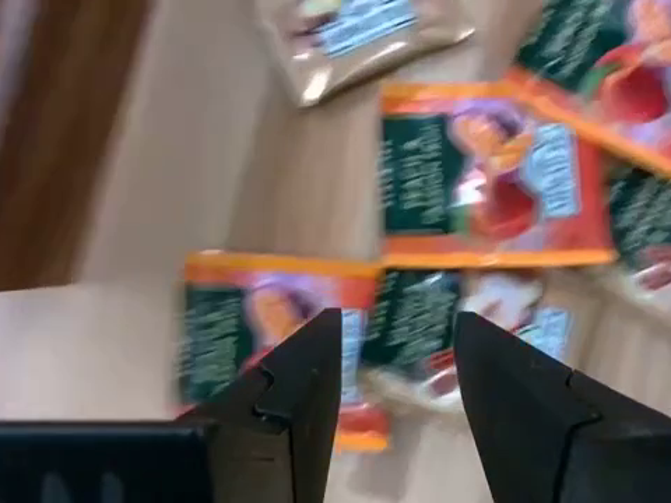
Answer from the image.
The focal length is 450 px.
Someone wants to drag the orange-edged packet at (492,176) to the vanilla packet at (340,41). Do they drag it right or left in the picture? -> left
Which direction in the image, down or up, should the orange-edged packet at (492,176) be moved toward the vanilla packet at (340,41)? -> up
